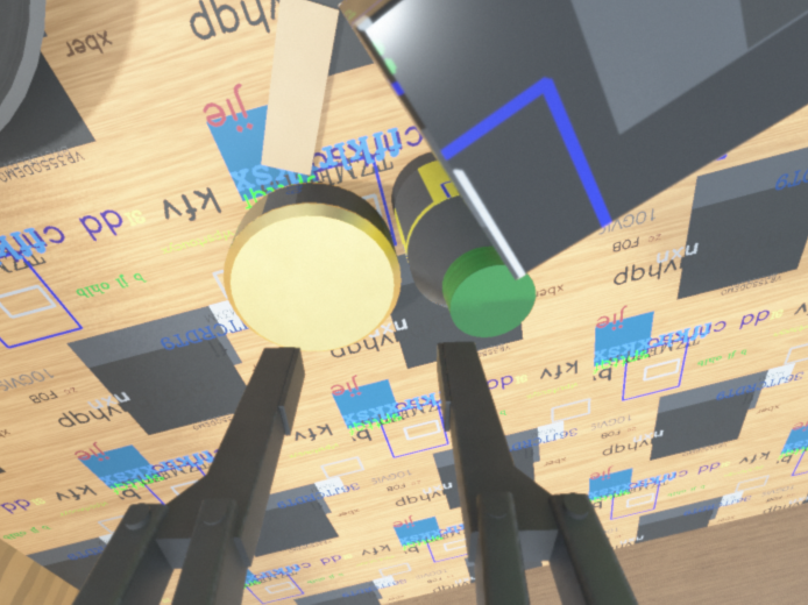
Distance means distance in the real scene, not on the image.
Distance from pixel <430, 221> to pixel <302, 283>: 7.6 cm
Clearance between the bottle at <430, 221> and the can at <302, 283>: 0.5 cm
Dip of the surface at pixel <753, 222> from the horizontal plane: 0 deg
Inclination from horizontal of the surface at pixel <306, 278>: 0 deg
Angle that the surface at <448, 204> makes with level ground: 89 deg
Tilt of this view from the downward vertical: 36 deg
